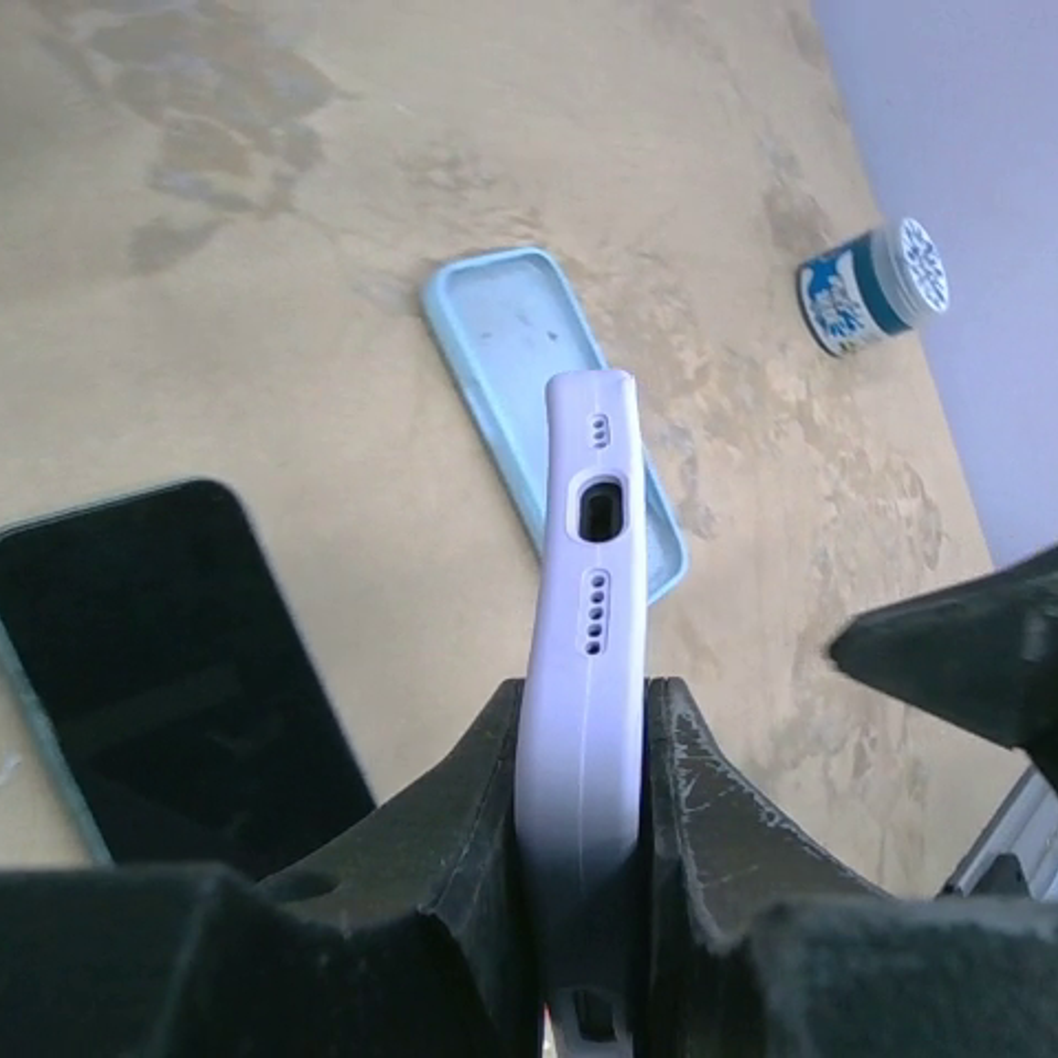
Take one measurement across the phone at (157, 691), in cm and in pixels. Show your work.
Physical span ≈ 6.8 cm
Endpoints: (37, 745), (295, 630)
Span in the image = √((295 − 37)² + (745 − 630)²) = 282 px
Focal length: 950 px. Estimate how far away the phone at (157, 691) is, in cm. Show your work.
Distance = focal length × physical span / span in the image = 950 × 6.8 / 282 = 22.9 cm
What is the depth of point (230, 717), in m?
0.250
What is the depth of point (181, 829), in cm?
23.4
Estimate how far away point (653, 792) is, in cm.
9.6
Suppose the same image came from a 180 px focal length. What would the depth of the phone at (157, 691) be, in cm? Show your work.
Distance = focal length × physical span / span in the image = 180 × 6.8 / 282 = 4.3 cm
